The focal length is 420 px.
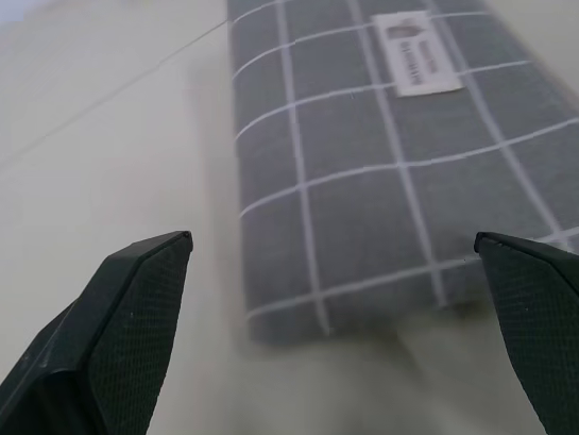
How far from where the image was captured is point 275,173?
146 mm

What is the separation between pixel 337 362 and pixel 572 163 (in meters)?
0.092

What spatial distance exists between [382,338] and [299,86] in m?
0.102

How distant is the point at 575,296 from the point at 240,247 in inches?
3.80

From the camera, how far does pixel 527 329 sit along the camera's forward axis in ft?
0.258

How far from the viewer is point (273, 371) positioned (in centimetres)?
11.7

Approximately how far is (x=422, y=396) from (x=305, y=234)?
54mm

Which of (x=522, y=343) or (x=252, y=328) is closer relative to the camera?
(x=522, y=343)

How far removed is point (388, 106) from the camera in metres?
0.150

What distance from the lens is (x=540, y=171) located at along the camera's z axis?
0.404 feet

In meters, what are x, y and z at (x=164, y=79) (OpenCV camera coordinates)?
(-0.079, -0.087, 0.264)

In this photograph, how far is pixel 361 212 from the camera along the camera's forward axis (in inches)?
4.97

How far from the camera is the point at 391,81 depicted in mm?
157

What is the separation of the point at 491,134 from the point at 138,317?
0.119m

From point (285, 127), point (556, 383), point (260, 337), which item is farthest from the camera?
point (285, 127)

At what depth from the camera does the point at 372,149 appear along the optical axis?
140mm

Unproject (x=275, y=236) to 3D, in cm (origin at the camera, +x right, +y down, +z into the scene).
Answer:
(-0.4, 0.6, 13.1)

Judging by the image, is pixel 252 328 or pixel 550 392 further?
pixel 252 328

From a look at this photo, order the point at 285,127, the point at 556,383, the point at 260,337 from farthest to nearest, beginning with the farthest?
the point at 285,127
the point at 260,337
the point at 556,383

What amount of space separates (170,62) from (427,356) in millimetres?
247

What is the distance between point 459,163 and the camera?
130mm

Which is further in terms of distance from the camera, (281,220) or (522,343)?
(281,220)

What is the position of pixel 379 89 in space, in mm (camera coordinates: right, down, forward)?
(34, -48, 156)
